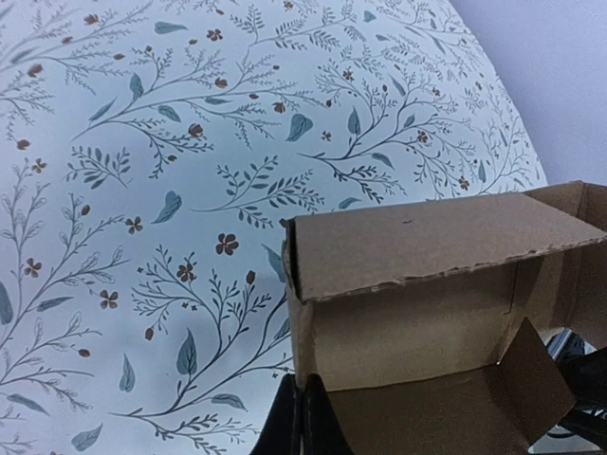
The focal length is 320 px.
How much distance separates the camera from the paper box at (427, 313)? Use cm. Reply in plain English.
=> The estimated depth of the paper box at (427, 313) from the camera is 13.9 centimeters.
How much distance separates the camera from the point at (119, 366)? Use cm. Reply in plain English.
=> The estimated depth of the point at (119, 366) from the camera is 17.9 centimeters.
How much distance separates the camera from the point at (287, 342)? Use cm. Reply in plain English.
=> The estimated depth of the point at (287, 342) from the camera is 22.7 centimeters.
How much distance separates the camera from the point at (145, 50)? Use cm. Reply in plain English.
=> The estimated depth of the point at (145, 50) from the camera is 23.6 centimeters.
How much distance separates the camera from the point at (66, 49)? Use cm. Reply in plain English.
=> The estimated depth of the point at (66, 49) from the camera is 20.7 centimeters.
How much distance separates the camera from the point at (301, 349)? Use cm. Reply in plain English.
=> The estimated depth of the point at (301, 349) from the camera is 8.2 centimeters.
